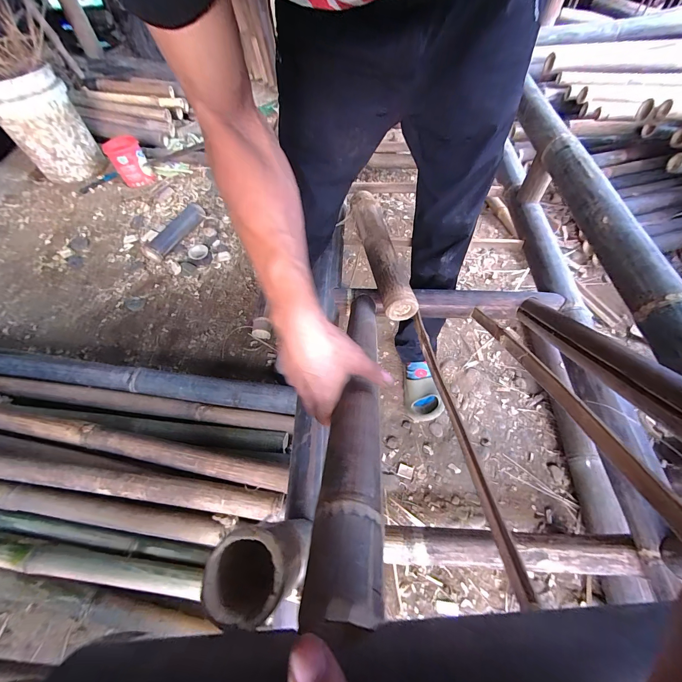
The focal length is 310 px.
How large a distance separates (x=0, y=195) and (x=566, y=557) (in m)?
2.226

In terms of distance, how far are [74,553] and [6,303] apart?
37.88 inches

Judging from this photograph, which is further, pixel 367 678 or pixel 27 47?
pixel 27 47

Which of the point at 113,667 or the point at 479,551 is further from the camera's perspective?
the point at 479,551

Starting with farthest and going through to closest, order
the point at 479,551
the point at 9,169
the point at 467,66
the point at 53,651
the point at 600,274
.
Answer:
the point at 9,169 > the point at 600,274 > the point at 53,651 > the point at 479,551 > the point at 467,66

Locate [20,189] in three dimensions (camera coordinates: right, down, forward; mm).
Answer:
(-1441, -679, 1373)

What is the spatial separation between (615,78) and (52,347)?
7.848 feet

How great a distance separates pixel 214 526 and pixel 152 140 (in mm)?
1737

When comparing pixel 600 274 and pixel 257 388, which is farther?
pixel 600 274

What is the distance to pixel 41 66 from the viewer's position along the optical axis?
1.155 metres

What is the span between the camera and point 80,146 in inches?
52.71

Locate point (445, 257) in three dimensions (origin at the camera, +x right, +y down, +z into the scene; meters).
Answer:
(0.223, -0.177, 0.649)

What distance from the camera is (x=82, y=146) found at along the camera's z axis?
1.351 m

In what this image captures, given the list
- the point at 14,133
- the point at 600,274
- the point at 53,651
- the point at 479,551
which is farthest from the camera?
the point at 14,133

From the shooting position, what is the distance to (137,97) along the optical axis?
1.533 meters

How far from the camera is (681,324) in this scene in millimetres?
403

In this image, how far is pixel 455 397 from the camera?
87.1cm

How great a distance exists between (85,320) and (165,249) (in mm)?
365

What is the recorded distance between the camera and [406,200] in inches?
52.05

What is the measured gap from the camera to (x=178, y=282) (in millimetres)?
1123

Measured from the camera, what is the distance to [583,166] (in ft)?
1.913

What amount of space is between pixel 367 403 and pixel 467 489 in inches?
22.41

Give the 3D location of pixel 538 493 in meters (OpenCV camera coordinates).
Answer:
(0.478, 0.370, 0.738)
